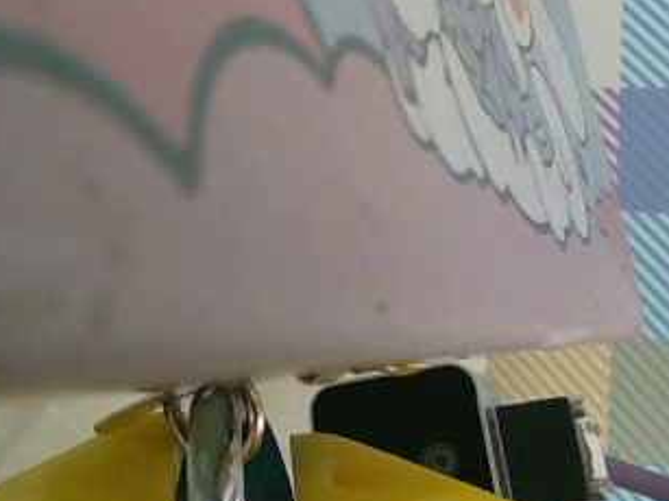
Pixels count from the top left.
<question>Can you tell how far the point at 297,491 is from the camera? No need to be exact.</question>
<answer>Roughly 8 cm.</answer>
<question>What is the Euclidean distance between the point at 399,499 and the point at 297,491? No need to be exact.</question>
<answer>I'd say 1 cm.</answer>
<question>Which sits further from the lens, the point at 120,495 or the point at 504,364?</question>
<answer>the point at 504,364</answer>
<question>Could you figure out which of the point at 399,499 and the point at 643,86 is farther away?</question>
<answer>The farther one is the point at 643,86.</answer>
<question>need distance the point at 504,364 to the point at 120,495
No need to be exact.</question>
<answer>About 61 cm apart.</answer>
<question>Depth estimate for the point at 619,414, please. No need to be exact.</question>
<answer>Looks like 64 cm.</answer>
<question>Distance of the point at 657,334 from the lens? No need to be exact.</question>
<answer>63 cm from the camera.</answer>
